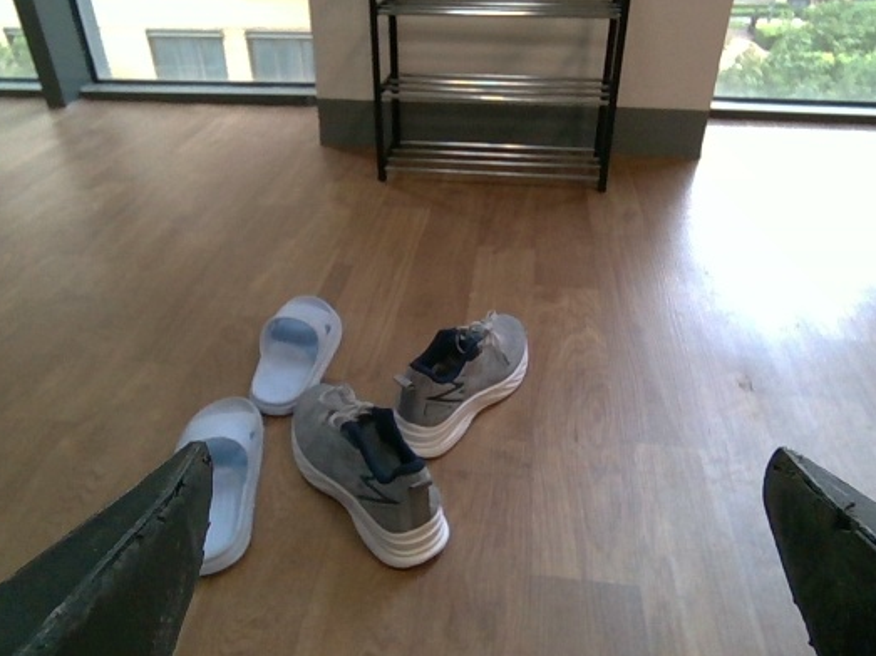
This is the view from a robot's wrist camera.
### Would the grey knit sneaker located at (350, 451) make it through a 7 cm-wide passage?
no

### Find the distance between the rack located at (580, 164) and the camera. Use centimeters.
around 160 cm

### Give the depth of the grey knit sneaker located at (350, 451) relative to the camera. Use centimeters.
around 71 cm

